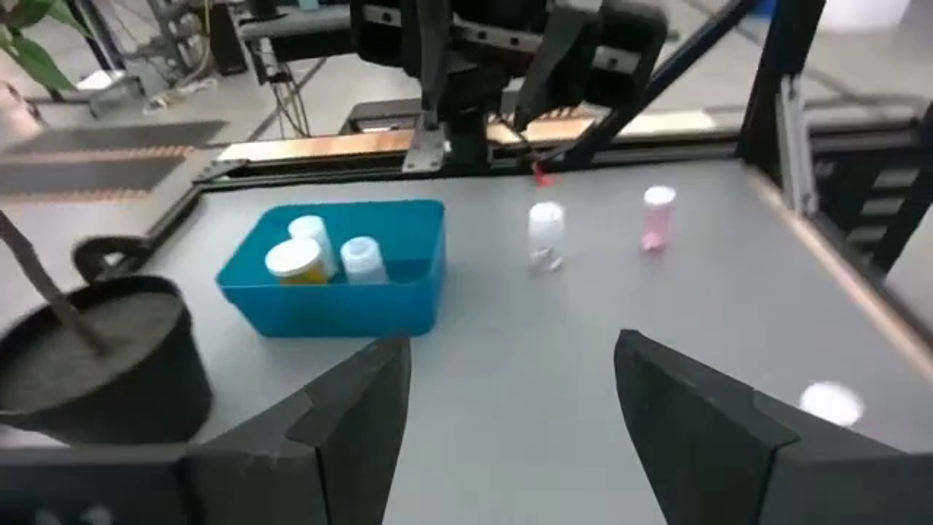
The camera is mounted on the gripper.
if the hand moves 10 centimetres straight ahead, does it still fall short of the white cap at (293, 257) -> yes
From where this photo was taken, how far away is the potted plant at (102, 369)? Answer in centimeters. -> approx. 29.6 centimetres
How far apart are the fingertips and the teal bin at (338, 308)? Answer in centimeters. -> approx. 30.4 centimetres
Specify the displacement of the fingertips to the dark round plant pot at (147, 403), resolved along the gripper's left-right, up-down and forward-back axes. Answer in centimeters. -> left: 21.9 centimetres, down: 13.0 centimetres, forward: 15.6 centimetres
Does the potted plant at (102, 369) appear on the right-hand side relative to the gripper? -> no
Using the camera on my hand, how far up or down is the potted plant at (102, 369) from where I point? Answer in centimeters. -> down: 10.7 centimetres
